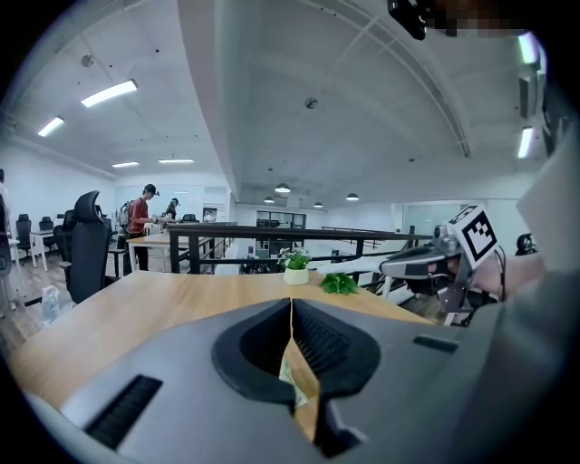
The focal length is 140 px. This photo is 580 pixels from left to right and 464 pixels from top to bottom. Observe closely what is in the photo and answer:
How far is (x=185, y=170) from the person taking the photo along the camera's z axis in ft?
13.88

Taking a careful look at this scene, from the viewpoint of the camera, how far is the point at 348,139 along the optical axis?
319.5cm

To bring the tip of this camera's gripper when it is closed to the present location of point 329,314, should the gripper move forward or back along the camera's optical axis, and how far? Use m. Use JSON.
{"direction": "back", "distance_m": 0.033}

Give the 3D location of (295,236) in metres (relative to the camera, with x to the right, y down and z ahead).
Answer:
(0.050, 0.033, 1.006)

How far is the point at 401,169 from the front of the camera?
3937 mm

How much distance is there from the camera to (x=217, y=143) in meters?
1.66

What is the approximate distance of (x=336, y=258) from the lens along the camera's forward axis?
1.18 meters

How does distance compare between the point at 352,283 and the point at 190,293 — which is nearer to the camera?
the point at 190,293

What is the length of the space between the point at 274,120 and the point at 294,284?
3.65 meters

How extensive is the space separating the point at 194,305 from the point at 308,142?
440.3 centimetres

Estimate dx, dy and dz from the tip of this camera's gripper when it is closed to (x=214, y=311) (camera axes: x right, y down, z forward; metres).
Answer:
(-0.259, 0.215, 0.279)

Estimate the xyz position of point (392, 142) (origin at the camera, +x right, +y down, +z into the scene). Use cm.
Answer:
(282.4, -242.8, 280.8)

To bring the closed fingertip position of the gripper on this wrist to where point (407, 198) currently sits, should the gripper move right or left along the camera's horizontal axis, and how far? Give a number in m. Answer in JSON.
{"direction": "right", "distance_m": 4.703}

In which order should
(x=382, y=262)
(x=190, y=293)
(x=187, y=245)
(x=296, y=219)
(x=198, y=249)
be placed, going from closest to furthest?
(x=382, y=262), (x=190, y=293), (x=198, y=249), (x=187, y=245), (x=296, y=219)

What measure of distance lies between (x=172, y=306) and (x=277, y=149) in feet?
15.31

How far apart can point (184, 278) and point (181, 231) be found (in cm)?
34.1

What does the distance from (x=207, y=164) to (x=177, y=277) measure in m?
5.29

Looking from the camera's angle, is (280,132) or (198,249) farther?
(280,132)

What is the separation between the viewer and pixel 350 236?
1.18 metres

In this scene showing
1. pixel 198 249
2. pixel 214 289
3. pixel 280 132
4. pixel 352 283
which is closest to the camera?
pixel 214 289

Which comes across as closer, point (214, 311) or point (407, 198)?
point (214, 311)

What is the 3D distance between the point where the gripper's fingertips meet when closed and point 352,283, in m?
0.63

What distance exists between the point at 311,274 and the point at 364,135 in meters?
3.95

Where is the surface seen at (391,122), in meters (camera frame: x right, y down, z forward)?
(2.332, -2.498, 2.198)

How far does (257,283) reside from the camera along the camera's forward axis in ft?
2.11

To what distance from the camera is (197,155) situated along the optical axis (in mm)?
4046

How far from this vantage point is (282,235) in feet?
3.20
